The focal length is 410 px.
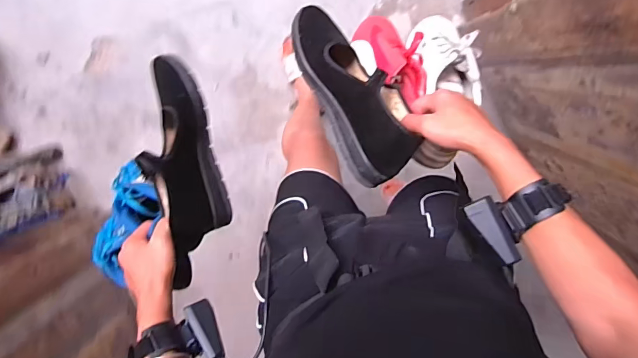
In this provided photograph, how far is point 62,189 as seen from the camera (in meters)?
1.332

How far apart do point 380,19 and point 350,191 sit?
25.78 inches

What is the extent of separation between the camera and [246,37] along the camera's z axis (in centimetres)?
121.6

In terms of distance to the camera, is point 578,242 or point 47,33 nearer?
point 578,242

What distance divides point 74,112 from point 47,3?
0.323 m

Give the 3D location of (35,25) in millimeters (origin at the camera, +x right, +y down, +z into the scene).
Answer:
(-855, -465, 1274)

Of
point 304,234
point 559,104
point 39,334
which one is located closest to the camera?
point 304,234

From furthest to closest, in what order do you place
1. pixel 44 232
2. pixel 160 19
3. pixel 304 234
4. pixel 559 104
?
1. pixel 160 19
2. pixel 44 232
3. pixel 559 104
4. pixel 304 234

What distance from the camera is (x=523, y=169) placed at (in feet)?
1.314

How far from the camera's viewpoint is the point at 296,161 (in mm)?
783

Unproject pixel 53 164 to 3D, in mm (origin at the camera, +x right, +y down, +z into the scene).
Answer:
(-830, -44, 1317)

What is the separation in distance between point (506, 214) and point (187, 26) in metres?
1.099

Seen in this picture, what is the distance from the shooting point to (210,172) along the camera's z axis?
1.838 feet

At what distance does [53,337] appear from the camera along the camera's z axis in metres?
0.989

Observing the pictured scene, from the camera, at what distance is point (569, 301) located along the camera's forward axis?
359mm

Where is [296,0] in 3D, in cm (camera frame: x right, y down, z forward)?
(-6.4, -50.9, 117.6)

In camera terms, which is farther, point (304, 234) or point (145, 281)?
point (304, 234)

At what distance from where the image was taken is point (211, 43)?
1228mm

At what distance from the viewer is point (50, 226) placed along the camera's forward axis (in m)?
1.102

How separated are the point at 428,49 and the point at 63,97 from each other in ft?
3.929

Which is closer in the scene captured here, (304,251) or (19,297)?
(304,251)

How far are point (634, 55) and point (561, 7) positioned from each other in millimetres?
118

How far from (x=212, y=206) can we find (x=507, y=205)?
35.9cm
